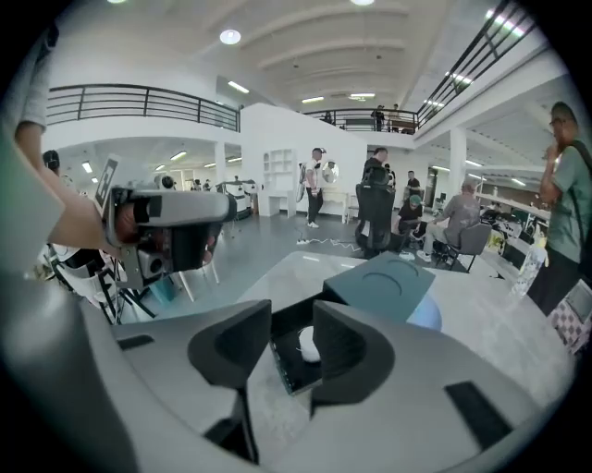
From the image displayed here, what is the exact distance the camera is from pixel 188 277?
1.395 metres

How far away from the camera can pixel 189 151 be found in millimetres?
3769

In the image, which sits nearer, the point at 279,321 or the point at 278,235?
the point at 279,321

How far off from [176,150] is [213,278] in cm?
486.7

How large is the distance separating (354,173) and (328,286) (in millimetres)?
3657

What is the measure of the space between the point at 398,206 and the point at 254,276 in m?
5.767

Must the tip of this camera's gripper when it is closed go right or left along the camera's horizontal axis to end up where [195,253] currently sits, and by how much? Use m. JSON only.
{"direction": "left", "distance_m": 0.108}

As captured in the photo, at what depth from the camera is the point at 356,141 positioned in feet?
9.747

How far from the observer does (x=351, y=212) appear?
3420 mm

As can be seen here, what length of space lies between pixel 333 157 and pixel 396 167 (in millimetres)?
3071

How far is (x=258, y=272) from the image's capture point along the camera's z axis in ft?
5.286

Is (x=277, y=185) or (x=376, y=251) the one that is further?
(x=277, y=185)

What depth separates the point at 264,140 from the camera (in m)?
3.698

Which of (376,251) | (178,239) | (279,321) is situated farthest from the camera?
(376,251)

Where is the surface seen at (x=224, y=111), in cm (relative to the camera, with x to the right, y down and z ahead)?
(-228.2, -392.4, 334.1)

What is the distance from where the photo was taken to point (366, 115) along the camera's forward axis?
360.6cm

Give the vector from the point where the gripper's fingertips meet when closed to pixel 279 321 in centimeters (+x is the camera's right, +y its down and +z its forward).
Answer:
(-2.1, 10.9, 12.1)

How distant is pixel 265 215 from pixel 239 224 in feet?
2.864

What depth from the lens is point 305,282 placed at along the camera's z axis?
0.410 m

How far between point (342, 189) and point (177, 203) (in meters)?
3.743

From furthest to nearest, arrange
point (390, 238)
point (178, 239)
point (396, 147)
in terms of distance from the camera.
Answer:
point (396, 147) → point (390, 238) → point (178, 239)

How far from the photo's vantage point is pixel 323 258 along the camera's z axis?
1.725 ft

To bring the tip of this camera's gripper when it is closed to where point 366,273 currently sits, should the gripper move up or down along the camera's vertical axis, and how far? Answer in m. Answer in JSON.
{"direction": "down", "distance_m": 0.034}

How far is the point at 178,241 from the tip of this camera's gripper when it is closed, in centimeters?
13.3

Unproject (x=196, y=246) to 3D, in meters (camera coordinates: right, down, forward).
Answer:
(-0.110, 0.015, 0.136)

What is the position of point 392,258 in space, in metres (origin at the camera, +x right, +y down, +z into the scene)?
(0.252, 0.067, 0.313)

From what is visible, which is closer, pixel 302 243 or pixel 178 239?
pixel 178 239
